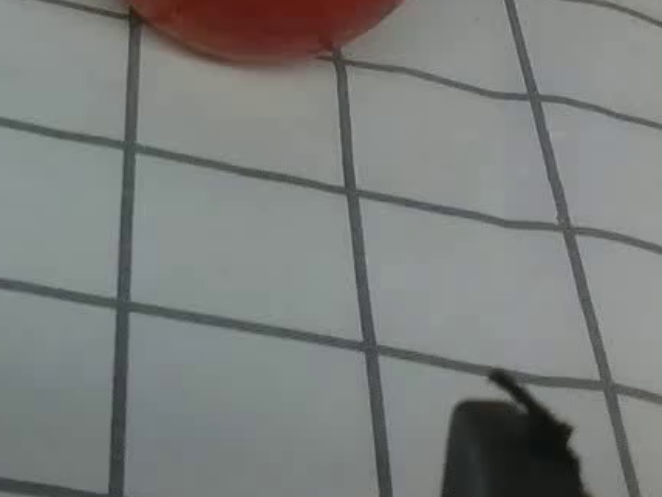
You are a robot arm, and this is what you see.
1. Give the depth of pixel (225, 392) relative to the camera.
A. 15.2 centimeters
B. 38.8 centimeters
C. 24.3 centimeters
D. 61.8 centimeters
C
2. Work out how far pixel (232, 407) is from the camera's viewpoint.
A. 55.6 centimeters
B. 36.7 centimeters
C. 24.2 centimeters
C
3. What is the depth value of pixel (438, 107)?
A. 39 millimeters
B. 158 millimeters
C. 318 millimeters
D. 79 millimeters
C
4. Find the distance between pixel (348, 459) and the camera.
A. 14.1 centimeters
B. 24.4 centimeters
B
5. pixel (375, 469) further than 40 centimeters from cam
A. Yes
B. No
B
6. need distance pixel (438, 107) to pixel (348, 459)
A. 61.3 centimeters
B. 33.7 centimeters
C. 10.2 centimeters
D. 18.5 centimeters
C
